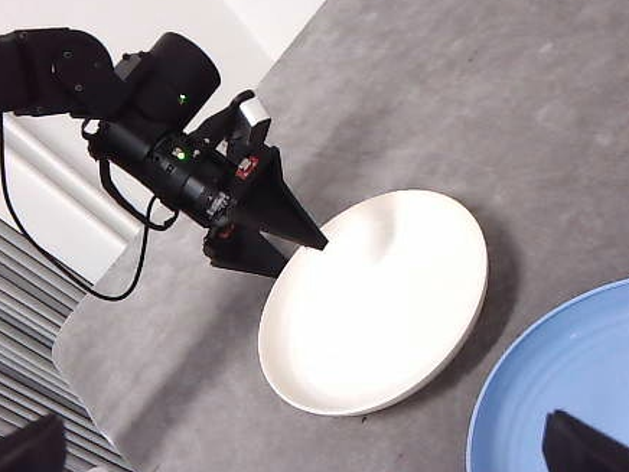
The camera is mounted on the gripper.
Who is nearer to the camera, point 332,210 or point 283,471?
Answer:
point 283,471
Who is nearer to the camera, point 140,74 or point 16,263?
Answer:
point 140,74
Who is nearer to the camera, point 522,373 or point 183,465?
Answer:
point 522,373
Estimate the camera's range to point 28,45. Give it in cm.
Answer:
41.8 cm
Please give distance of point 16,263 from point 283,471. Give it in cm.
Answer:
108.5 cm
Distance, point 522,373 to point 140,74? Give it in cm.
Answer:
32.2 cm
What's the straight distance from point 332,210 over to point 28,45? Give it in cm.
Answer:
29.6 cm
